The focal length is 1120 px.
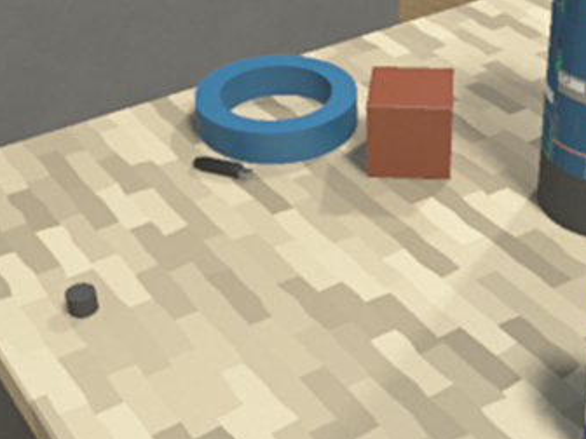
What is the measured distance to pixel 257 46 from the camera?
109.0cm

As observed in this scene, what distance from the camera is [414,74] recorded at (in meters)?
0.713

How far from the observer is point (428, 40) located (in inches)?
34.19

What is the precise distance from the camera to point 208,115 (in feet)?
2.429

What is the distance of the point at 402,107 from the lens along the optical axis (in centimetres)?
68.0

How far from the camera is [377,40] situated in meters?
0.872

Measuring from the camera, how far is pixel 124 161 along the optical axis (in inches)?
29.36
